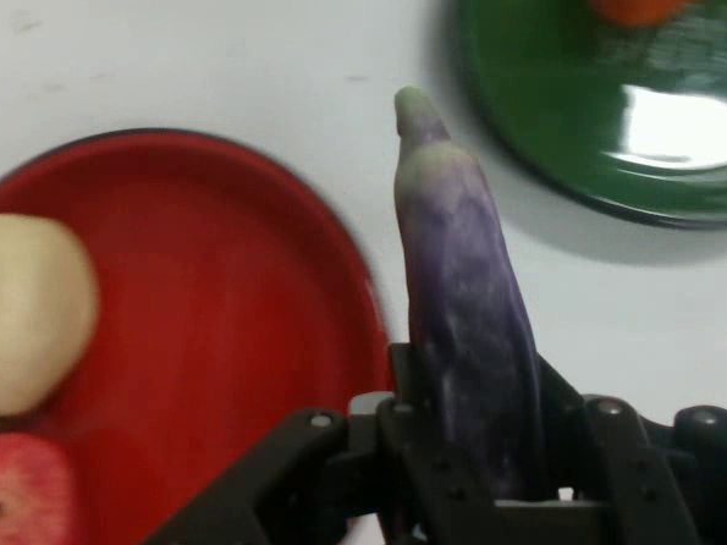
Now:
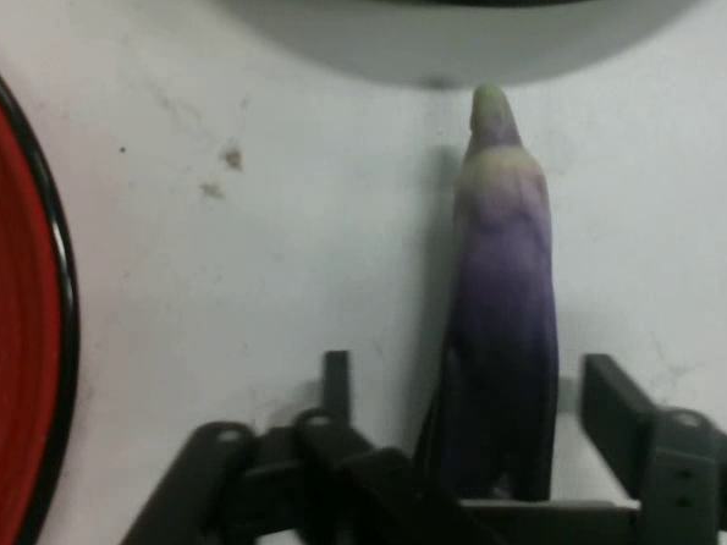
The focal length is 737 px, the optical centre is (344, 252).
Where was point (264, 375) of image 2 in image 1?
hidden
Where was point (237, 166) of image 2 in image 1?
hidden
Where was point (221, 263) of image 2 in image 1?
hidden
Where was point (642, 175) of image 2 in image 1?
out of view
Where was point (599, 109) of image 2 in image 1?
out of view
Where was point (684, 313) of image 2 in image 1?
out of view
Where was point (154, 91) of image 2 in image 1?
hidden
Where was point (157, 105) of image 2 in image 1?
hidden
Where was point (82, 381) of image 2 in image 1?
hidden
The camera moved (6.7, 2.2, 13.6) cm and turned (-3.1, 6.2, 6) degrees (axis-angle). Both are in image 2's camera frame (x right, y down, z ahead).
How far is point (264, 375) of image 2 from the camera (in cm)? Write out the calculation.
Same point in image 1: hidden, so can't triangulate
Estimated depth ~ 21.5 cm
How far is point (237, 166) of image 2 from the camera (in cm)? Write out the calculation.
Same point in image 1: hidden, so can't triangulate
Estimated depth ~ 22.4 cm
